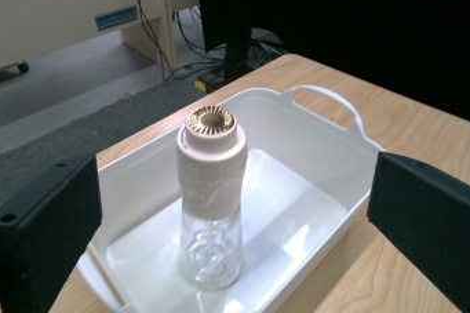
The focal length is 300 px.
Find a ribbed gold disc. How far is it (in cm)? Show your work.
Location: (210, 120)
Edges: (186, 120), (233, 120)
Size in the image = 233 − 186 = 47 px
Physical size ≈ 2.8 cm
Distance from the camera = focal length × physical size ÷ size in the image = 300 × 2.8 ÷ 47 = 17.9 cm
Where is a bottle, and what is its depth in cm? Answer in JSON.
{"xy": [212, 150], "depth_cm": 17.5}
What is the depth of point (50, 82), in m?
1.75
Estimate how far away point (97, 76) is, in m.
1.78
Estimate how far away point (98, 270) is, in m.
0.30
